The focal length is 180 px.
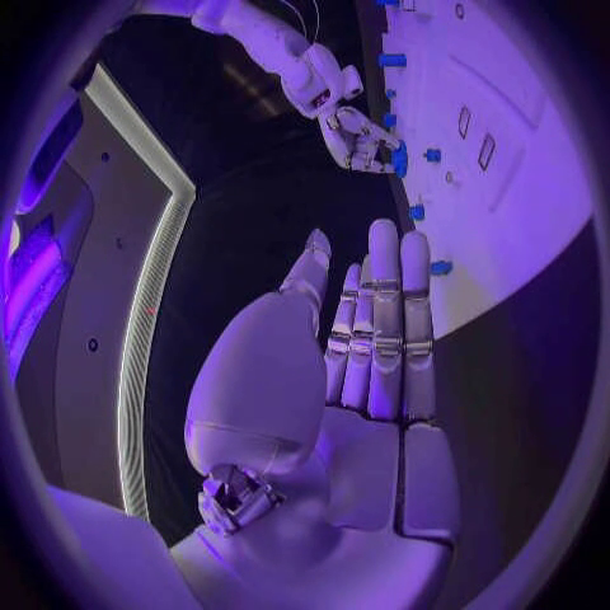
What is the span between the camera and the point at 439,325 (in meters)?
0.206

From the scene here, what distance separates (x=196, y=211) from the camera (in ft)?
4.562

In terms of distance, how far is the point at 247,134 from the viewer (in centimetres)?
109.7

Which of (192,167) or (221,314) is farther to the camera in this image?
(192,167)

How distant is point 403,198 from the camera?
30.5cm

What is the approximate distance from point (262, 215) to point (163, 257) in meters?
1.071

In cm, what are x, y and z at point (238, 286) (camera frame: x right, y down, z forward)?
(-39.9, -8.3, 90.5)

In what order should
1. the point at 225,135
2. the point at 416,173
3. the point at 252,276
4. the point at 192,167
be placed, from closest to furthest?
the point at 416,173, the point at 252,276, the point at 225,135, the point at 192,167

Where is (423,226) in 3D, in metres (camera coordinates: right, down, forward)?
(0.182, -0.101, 0.231)

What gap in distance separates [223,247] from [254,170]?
1.928 feet

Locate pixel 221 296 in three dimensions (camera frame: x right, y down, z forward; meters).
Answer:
(-0.517, -0.040, 0.929)

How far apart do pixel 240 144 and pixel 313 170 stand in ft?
2.603

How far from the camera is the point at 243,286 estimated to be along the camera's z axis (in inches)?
35.13

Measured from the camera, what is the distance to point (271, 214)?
96.8cm

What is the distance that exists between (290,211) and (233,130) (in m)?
0.929

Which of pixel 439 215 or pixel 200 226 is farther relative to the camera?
pixel 200 226

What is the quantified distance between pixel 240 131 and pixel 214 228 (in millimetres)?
697

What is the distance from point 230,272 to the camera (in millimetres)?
957

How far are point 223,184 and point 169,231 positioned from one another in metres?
0.645

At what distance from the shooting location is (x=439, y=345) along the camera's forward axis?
20.6 cm

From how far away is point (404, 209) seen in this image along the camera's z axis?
1.010ft

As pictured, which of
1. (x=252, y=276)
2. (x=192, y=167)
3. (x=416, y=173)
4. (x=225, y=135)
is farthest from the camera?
(x=192, y=167)

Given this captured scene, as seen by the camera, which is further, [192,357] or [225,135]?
[225,135]
